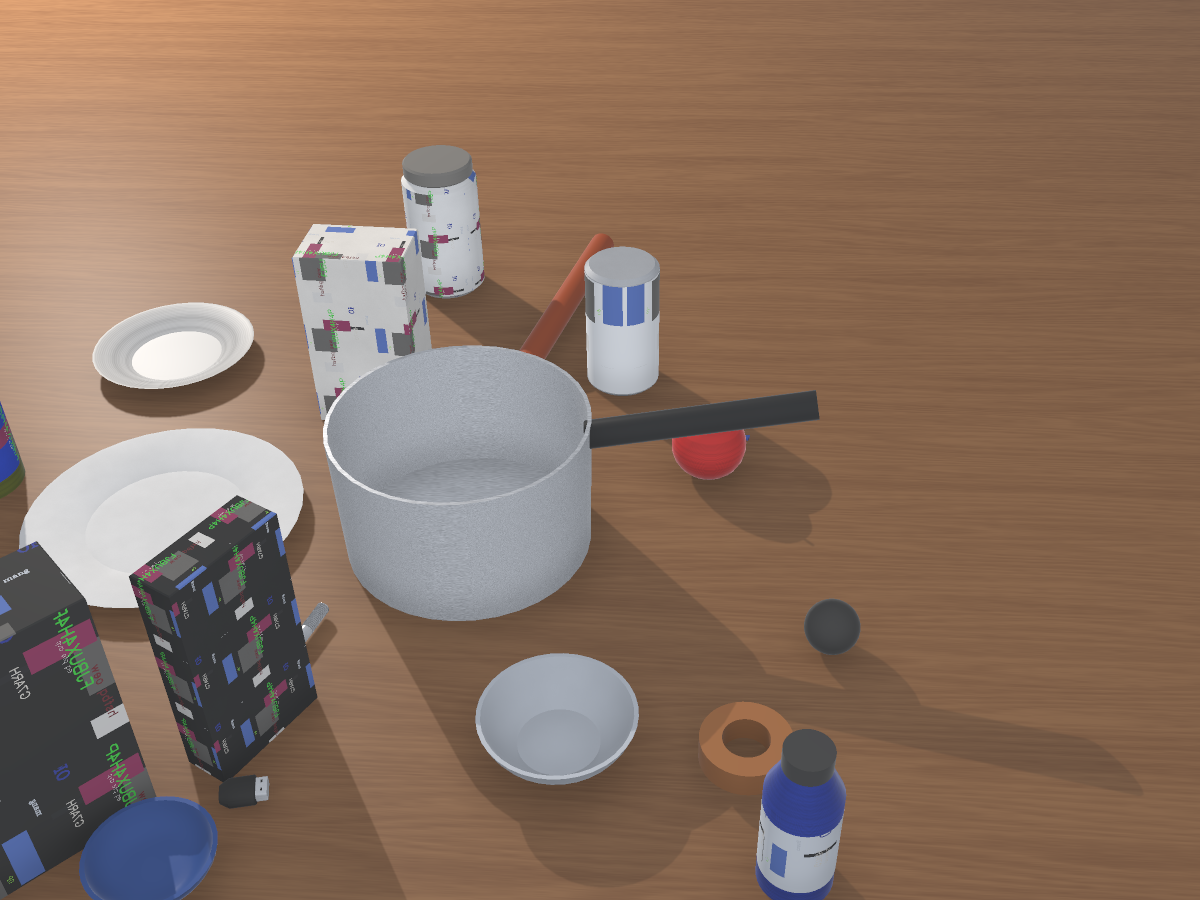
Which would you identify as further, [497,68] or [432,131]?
[497,68]

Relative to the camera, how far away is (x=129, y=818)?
0.82 m

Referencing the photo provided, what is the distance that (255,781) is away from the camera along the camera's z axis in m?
0.85

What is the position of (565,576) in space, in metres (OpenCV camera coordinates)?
(-0.026, 0.096, 0.998)

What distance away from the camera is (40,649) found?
72.8 centimetres

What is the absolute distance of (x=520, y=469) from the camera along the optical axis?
43.59 inches

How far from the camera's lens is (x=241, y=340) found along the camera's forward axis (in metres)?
1.26

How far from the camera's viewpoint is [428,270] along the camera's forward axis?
4.310ft

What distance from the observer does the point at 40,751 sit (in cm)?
76.1

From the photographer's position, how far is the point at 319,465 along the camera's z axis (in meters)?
1.12

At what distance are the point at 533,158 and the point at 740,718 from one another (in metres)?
0.91

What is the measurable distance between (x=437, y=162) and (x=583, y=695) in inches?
23.62

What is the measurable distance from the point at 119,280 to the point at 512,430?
0.54 meters

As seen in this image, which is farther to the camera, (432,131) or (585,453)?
(432,131)

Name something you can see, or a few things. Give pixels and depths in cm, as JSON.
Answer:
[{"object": "box", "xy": [227, 635], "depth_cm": 80.9}]

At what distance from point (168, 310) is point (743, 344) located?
0.57 m

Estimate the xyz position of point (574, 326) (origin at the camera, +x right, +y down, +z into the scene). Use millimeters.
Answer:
(-25, -122, 1291)

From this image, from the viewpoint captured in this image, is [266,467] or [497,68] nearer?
[266,467]
